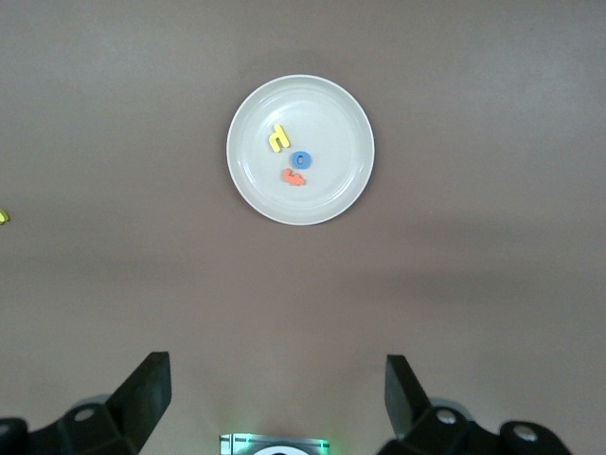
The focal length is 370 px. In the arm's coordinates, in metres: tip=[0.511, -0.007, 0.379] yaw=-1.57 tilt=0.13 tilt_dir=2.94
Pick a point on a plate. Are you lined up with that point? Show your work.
Plate: pixel (301, 142)
Where the gripper would land: (301, 207)
Error right in the picture: about 0.000 m
Error up in the picture: about 0.090 m
Picture right, in the arm's axes = (cos(yaw), sin(yaw)) = (cos(-1.57), sin(-1.57)) = (0.001, -1.000)
Picture up, in the arm's axes = (-sin(yaw), cos(yaw)) = (1.000, 0.001)
Move = error right * picture right + error up * picture up = 0.000 * (0.001, -1.000) + 0.090 * (1.000, 0.001) = (0.090, 0.000) m
Goal = tip + move = (0.511, -0.007) + (0.090, 0.000) = (0.601, -0.007) m
Distance to move = sqrt(0.090^2 + 0.000^2) = 0.090 m
Lined up (within 0.02 m)? 0.090 >= 0.02, so no
